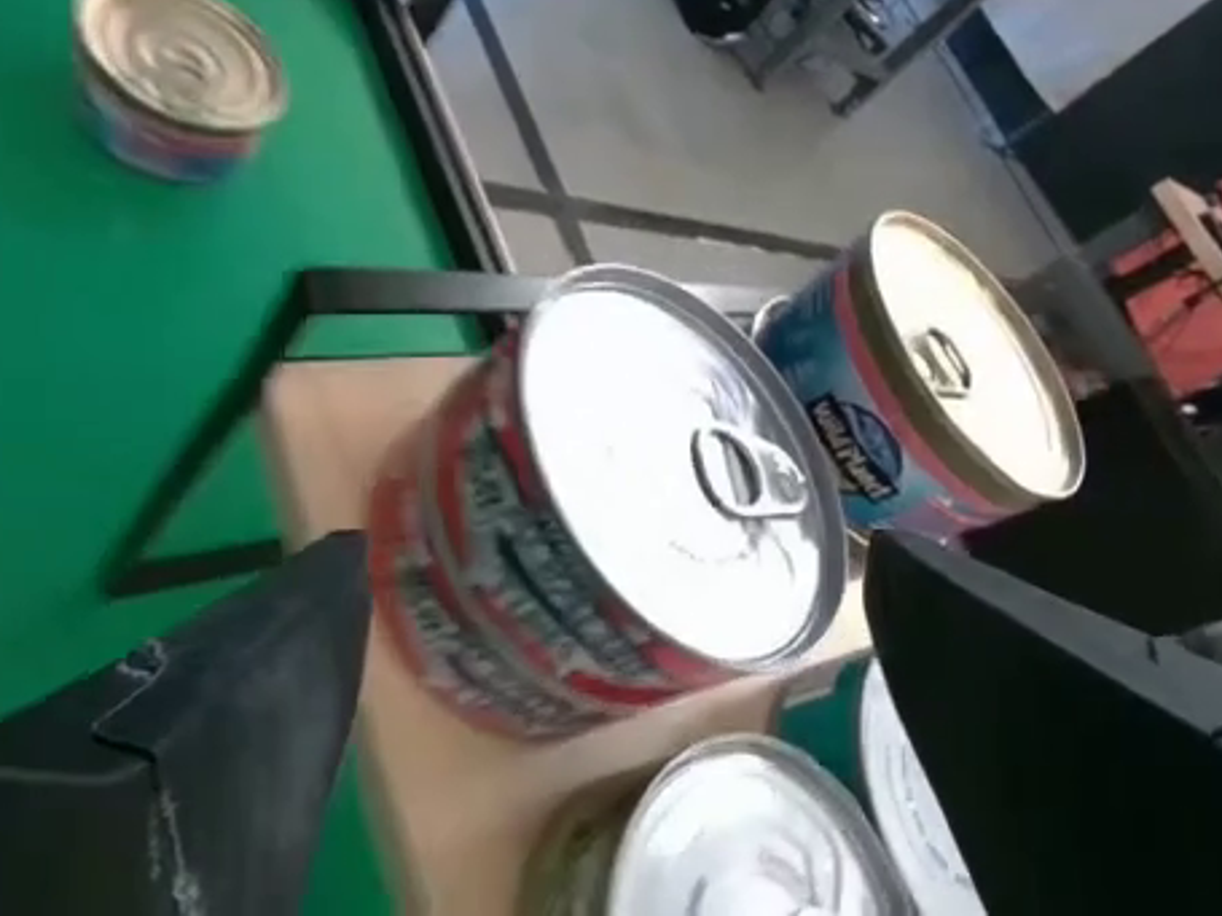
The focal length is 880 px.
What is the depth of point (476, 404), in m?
0.160
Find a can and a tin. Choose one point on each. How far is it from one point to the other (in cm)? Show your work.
Can: pixel (903, 347), depth ≈ 20.4 cm
Tin: pixel (181, 81), depth ≈ 36.1 cm
Offset across the image ≈ 26.8 cm
Depth offset = 36.1 - 20.4 = 15.7 cm
Distance = sqrt(offset across the image^2 + depth offset^2) = sqrt(26.8^2 + 15.7^2) = 31.1 cm
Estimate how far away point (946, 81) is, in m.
4.699
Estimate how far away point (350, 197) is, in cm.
45.1
